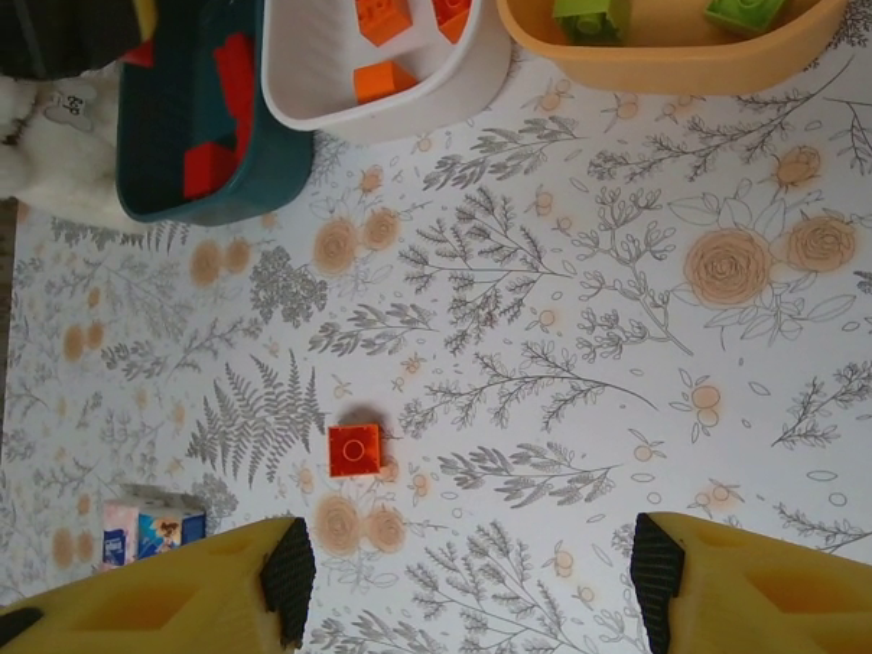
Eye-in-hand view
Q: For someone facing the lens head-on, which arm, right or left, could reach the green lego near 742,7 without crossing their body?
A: Left.
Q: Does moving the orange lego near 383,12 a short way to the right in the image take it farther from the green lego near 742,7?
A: No.
